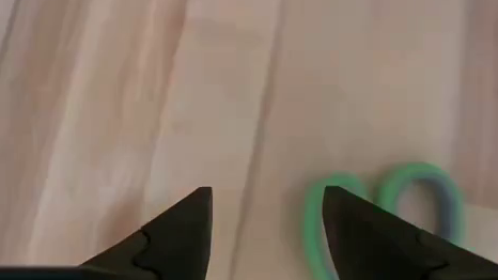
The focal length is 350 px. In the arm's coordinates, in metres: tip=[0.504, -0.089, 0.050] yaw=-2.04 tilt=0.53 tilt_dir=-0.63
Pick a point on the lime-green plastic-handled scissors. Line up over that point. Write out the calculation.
Lime-green plastic-handled scissors: pixel (418, 172)
Going straight down, the gripper lands at: (251, 203)
Gap right in the picture ≈ 0.077 m
Gap up in the picture ≈ 0.013 m
Picture right, in the arm's axes = (cos(yaw), sin(yaw)) = (cos(-2.04), sin(-2.04)) = (-0.452, -0.892)
Picture up, in the arm's axes = (-sin(yaw), cos(yaw)) = (0.892, -0.452)
Move = gap right · picture right + gap up · picture up = 0.077 · (-0.452, -0.892) + 0.013 · (0.892, -0.452) = (-0.023, -0.075) m
Goal = tip + move = (0.504, -0.089) + (-0.023, -0.075) = (0.481, -0.164) m
Length of the move = √((-0.023)² + (-0.075)²) = 0.078 m
Already lined up (within 0.02 m)? 0.078 ≥ 0.02, so no
